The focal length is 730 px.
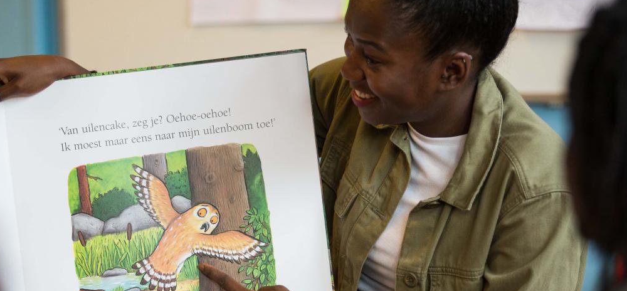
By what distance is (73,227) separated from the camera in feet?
3.89

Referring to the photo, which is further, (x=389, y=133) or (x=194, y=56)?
(x=194, y=56)

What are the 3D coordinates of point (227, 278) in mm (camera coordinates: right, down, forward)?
(-145, 222, 1223)

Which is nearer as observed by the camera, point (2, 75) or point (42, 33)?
point (2, 75)

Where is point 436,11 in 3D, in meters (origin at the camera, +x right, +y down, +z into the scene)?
(0.19, -0.21, 1.15)

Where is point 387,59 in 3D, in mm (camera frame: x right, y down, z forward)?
(118, -138, 1186)

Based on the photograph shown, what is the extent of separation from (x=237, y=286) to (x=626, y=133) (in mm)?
723

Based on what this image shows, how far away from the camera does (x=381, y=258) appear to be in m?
1.27

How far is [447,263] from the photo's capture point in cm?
122

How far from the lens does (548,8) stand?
7.69 ft

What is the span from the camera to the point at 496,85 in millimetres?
1307

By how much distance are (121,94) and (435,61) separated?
1.72ft

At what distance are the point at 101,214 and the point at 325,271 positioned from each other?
39cm

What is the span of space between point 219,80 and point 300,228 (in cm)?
29

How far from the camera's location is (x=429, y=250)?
1.22m

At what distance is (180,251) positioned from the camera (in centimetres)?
122

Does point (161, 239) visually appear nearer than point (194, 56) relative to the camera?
Yes

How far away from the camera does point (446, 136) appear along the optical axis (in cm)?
130

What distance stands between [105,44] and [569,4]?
4.72 feet

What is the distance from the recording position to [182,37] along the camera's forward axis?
6.95 feet

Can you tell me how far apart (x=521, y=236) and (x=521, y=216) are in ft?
0.10
